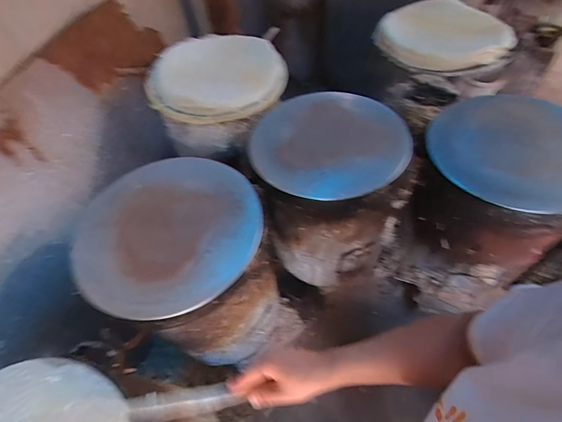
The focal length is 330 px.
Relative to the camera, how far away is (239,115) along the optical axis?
891 millimetres

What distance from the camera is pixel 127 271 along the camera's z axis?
595mm

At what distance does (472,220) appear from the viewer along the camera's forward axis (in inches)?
28.30

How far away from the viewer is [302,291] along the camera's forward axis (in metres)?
1.35

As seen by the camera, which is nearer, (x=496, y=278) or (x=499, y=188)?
(x=499, y=188)

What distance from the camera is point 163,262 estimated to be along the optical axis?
23.88 inches

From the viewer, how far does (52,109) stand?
91.3 centimetres

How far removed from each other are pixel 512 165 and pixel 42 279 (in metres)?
1.16

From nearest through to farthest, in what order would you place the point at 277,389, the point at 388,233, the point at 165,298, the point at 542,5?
the point at 277,389
the point at 165,298
the point at 388,233
the point at 542,5

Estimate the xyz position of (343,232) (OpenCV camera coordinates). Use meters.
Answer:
(0.152, 0.054, 0.799)

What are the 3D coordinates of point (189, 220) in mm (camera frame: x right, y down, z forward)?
(-192, 21, 683)

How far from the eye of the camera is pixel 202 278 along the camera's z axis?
0.59 metres

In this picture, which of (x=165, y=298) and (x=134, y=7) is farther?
(x=134, y=7)

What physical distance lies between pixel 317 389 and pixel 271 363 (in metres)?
0.07

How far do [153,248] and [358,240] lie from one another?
49.8 centimetres

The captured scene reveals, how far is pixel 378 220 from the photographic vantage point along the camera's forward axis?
791 mm

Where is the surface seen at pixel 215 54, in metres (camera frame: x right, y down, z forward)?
(-0.211, -0.505, 1.048)

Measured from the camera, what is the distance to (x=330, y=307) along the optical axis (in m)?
1.39

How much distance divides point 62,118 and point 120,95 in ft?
0.74

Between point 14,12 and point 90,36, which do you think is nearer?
point 14,12

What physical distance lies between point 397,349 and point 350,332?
106.3 centimetres

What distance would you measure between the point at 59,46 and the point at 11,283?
649 mm

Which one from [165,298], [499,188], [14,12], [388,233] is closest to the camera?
[165,298]
